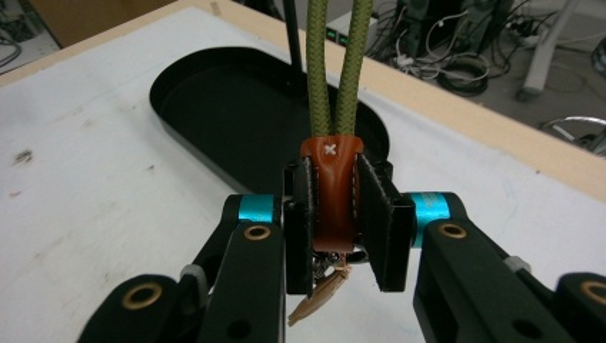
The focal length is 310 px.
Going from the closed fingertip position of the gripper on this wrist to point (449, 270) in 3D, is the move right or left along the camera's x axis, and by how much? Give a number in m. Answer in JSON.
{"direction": "right", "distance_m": 0.019}

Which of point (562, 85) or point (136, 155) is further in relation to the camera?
point (562, 85)

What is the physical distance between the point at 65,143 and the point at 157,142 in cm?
11.2

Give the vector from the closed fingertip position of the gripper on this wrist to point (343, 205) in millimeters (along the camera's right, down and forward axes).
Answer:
(4, 2, -14)

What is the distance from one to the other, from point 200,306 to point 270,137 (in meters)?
0.279

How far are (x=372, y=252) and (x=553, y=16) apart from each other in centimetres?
232.4

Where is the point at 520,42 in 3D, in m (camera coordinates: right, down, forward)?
(1.175, -0.698, 1.649)

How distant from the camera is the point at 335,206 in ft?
0.320

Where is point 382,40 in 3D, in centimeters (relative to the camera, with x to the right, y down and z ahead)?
(44.5, -72.7, 170.6)

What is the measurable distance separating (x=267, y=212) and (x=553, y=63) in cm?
200.2

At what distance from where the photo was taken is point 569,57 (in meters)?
1.557

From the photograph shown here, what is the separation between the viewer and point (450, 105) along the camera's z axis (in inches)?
14.92

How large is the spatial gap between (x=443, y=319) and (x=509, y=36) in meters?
2.133

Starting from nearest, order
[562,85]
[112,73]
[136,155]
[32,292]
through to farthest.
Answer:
[32,292] < [136,155] < [112,73] < [562,85]

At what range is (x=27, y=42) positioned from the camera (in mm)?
1593

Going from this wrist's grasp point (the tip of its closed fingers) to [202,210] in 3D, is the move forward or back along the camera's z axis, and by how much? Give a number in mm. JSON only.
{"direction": "forward", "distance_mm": 170}

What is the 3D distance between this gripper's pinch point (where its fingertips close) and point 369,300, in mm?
151

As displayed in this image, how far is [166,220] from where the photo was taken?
27.9 cm

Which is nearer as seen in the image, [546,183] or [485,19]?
[546,183]

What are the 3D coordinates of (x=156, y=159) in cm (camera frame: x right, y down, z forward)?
(-15.3, -1.4, 32.6)

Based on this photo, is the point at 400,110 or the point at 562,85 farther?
the point at 562,85

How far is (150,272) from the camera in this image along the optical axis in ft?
0.820

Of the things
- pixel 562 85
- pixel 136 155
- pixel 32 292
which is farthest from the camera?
pixel 562 85

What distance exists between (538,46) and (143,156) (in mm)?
1880

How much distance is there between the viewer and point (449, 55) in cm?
158.6

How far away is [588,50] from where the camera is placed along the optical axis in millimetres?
1592

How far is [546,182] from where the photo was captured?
11.17 inches
